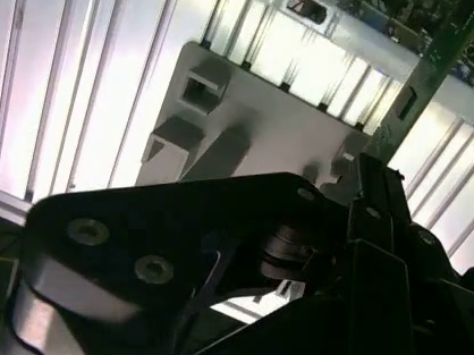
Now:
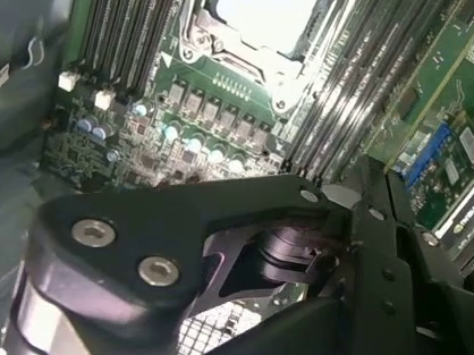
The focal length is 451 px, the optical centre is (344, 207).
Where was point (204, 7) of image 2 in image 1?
out of view
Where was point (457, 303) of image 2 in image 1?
on the gripper
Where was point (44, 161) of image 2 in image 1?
out of view
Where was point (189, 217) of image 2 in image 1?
on the gripper
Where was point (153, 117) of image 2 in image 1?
out of view
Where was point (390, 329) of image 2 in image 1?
on the gripper
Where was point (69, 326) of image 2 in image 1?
on the gripper
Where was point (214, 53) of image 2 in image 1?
out of view
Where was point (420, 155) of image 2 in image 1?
out of view
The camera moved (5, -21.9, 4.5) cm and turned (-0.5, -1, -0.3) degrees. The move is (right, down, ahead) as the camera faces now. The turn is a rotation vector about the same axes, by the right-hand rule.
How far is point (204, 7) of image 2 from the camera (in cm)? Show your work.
In image 1: out of view, so can't triangulate
Depth by eye ≈ 22.6 cm
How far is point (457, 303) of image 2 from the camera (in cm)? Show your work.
In image 1: it moves with the camera, so can't triangulate
Depth by eye ≈ 9.8 cm
